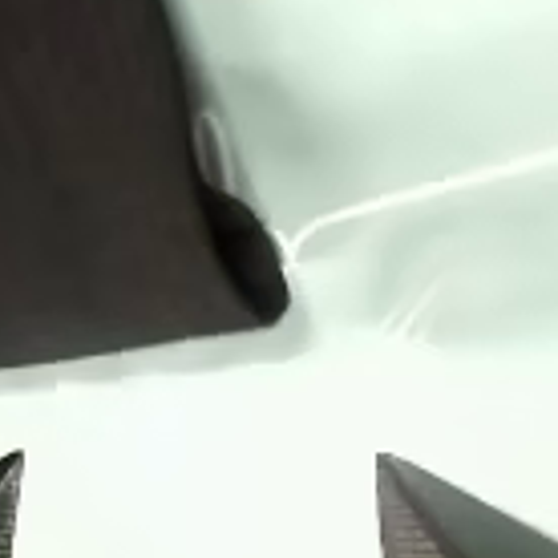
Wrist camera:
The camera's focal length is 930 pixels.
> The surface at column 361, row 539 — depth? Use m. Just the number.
0.233
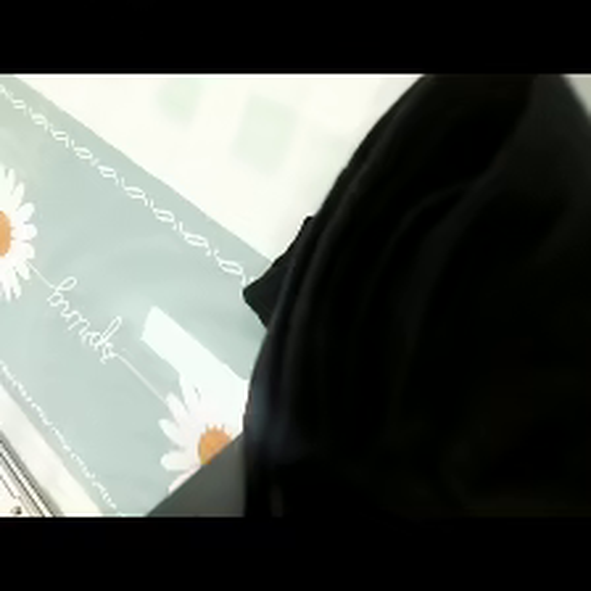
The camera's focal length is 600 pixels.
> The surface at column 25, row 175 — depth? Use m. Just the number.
0.526
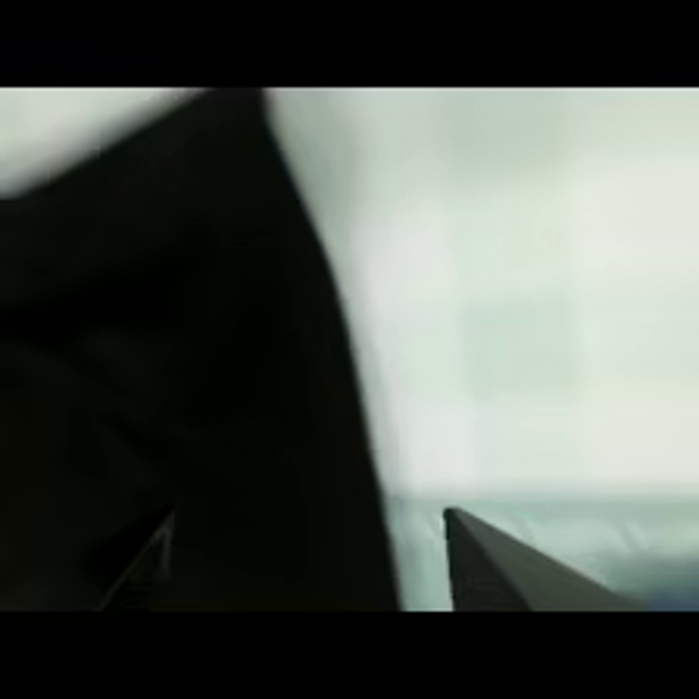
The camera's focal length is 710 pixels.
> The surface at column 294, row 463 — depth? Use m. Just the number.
0.303
